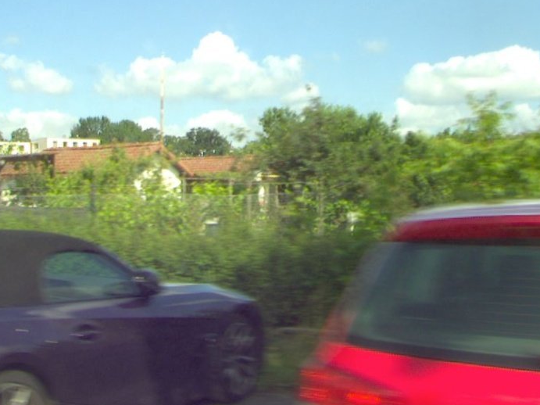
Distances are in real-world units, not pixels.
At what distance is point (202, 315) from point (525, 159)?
7.21 m

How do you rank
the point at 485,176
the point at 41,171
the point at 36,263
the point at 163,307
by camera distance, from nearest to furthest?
the point at 36,263 → the point at 163,307 → the point at 485,176 → the point at 41,171

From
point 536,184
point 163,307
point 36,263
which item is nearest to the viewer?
point 36,263

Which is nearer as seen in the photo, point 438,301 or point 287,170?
point 438,301

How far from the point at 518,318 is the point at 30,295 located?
2480 mm

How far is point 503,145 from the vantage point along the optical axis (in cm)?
1204

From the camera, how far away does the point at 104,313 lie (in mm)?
4452

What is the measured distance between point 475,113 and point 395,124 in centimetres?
2809

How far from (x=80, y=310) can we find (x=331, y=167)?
1325 centimetres

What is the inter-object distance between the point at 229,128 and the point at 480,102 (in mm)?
6701

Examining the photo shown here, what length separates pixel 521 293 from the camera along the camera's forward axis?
3.39 meters

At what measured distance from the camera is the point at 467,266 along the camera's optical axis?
7.75 feet

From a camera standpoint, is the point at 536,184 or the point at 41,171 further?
the point at 41,171

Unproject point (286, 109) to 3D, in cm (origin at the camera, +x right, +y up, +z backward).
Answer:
(72, 473, -4141)

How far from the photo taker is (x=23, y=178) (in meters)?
23.6

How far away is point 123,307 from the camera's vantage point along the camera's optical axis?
4659 millimetres

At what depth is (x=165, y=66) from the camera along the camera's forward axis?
23440mm

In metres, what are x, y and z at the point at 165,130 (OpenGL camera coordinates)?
(-3.27, 2.15, -23.43)

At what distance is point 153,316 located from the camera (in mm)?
4851

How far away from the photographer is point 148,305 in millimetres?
4913

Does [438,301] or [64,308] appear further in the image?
[64,308]

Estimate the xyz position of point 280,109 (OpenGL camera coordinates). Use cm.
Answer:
(47, 477, -4174)

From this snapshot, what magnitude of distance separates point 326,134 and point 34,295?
12.3m
